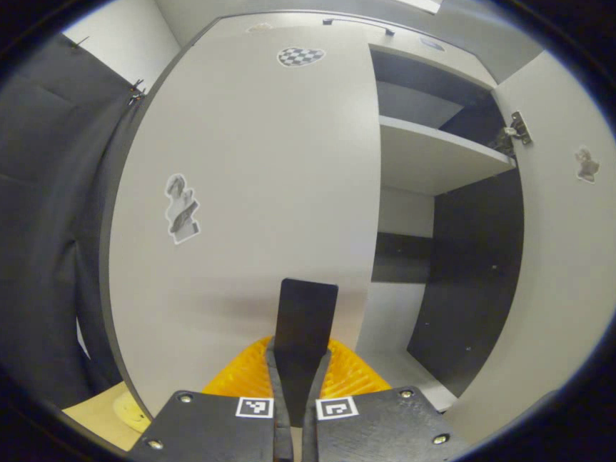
Operator: How much farther into the scene does the spot at pixel column 436, row 348 lie than the spot at pixel column 360, row 268? A rough figure will do.
Robot: 19 cm
Operator: Which is closest to the camera between the spot at pixel column 397, row 285 and the spot at pixel column 218, row 224?
Robot: The spot at pixel column 218, row 224
Operator: What depth would a depth sensor at the camera report for the spot at pixel column 367, row 116? A rough figure will do.
Robot: 18 cm
Operator: How much distance separates the camera from the spot at pixel column 237, row 163? A rough figure will do.
Robot: 17 cm
Operator: Depth of the spot at pixel column 272, row 265 from the viewer? A rough figure will do.
Robot: 17 cm
